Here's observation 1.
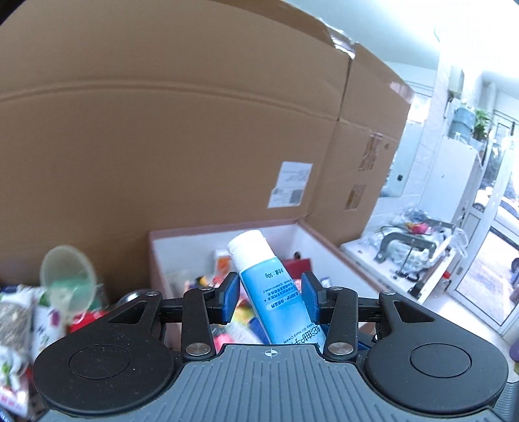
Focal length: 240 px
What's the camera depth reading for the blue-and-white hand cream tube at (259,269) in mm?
145 mm
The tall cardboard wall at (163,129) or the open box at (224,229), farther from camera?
the open box
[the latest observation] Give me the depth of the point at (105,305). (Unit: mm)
298 mm
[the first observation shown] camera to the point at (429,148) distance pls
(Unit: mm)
870 mm
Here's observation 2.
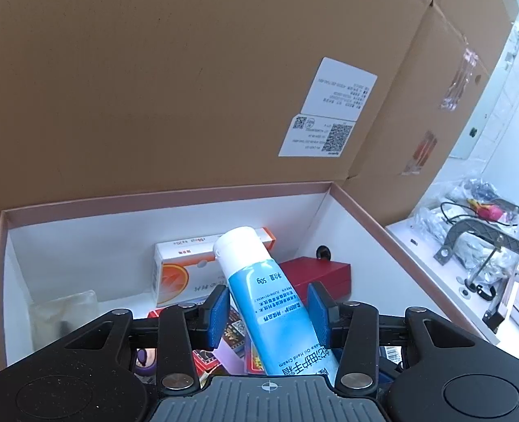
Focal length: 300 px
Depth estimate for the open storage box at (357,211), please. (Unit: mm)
294 mm
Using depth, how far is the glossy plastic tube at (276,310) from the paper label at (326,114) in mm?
177 mm
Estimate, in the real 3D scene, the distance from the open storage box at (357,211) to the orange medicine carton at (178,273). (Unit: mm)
180 mm
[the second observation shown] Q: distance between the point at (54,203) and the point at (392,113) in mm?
322 mm
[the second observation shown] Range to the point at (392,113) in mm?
297 mm
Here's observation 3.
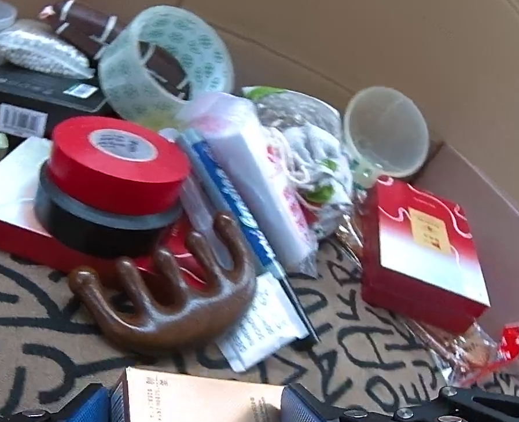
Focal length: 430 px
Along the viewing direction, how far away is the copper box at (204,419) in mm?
126 mm
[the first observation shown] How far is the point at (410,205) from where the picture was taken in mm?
1013 mm
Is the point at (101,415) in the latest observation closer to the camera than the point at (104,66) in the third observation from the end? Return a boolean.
true
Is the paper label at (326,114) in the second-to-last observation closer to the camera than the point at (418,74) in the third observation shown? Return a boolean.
true
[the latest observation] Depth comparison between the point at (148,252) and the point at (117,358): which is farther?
the point at (148,252)
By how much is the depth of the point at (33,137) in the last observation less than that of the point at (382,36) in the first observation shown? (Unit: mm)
1211 mm
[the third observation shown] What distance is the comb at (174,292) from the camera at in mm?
195 mm
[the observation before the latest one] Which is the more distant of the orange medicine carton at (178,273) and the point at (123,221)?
the orange medicine carton at (178,273)
